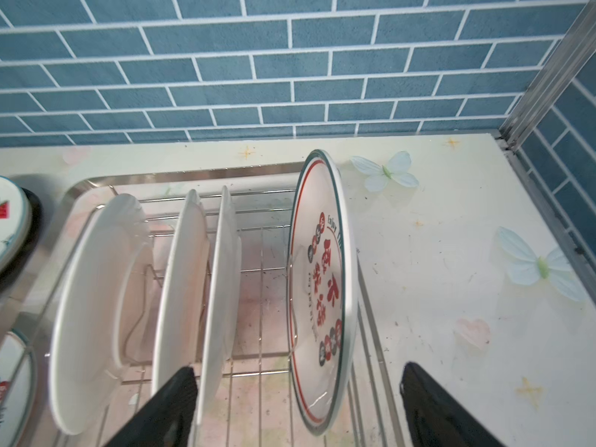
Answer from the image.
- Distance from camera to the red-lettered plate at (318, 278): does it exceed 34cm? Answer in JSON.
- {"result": false}
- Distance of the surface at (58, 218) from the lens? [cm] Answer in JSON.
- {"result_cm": 26.2}
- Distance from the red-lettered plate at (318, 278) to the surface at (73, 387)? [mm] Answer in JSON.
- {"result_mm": 182}
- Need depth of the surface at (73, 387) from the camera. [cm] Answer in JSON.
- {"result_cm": 15.0}
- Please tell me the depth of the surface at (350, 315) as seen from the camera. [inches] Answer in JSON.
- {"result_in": 4.9}
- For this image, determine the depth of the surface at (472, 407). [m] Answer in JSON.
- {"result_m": 0.255}
